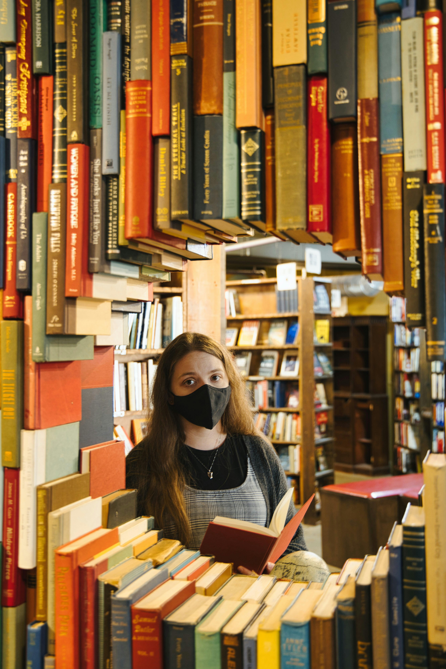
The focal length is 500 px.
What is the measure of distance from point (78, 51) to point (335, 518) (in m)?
3.64

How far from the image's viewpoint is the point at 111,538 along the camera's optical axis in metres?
0.99

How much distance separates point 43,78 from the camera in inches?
38.9

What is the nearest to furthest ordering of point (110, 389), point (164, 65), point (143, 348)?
point (164, 65), point (110, 389), point (143, 348)

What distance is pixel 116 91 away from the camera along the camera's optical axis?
0.94 meters

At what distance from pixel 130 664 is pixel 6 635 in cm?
29

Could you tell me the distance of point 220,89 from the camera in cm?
87

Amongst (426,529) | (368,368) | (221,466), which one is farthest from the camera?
(368,368)

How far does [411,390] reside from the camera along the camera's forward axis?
22.5ft

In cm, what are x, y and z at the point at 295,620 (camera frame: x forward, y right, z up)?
(77, 11, -44)

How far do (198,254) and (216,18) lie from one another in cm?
44

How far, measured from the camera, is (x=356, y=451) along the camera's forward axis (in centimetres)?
812

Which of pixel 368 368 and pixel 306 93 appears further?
pixel 368 368

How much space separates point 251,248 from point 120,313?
694cm

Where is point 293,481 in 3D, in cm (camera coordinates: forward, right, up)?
(543, 76, -160)

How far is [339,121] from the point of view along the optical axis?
0.82 meters

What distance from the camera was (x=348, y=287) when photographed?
8539mm

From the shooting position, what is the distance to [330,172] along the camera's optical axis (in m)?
0.84

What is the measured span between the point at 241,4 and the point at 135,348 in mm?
2731

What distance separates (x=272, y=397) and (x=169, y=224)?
4.92 metres

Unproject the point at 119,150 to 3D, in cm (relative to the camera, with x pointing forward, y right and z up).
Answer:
(94, -20, 35)

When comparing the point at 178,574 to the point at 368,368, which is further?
the point at 368,368

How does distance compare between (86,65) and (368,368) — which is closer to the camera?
(86,65)
